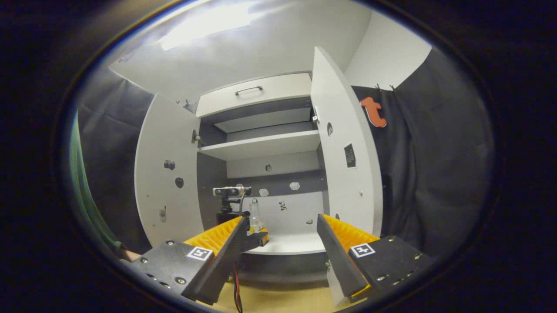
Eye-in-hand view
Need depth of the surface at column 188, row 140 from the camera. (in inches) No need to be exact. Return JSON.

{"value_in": 17}

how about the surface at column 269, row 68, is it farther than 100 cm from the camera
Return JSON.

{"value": true}

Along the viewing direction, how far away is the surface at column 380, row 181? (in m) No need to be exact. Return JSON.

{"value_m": 0.14}

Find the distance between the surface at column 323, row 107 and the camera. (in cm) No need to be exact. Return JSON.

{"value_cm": 33}

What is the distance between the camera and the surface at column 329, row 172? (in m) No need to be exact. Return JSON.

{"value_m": 0.38}

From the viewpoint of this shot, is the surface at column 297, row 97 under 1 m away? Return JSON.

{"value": true}

